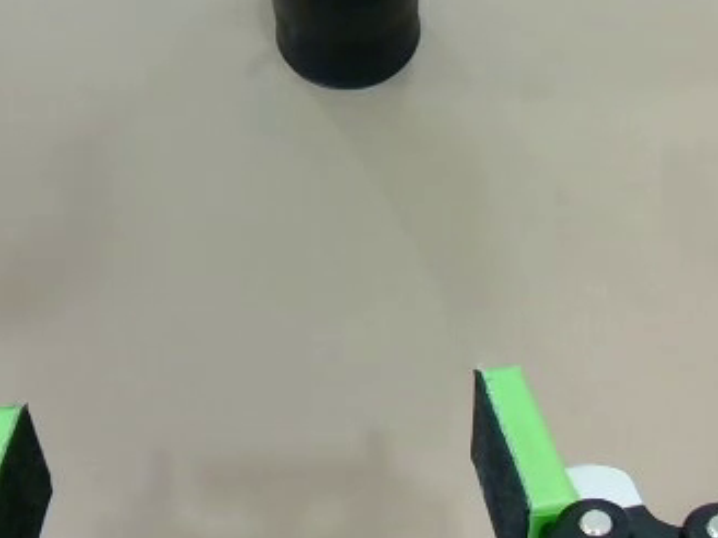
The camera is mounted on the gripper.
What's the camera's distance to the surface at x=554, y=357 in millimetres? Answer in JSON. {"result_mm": 381}
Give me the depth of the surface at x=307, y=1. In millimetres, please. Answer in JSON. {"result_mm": 352}
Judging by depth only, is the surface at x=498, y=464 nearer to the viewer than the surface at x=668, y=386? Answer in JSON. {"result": true}
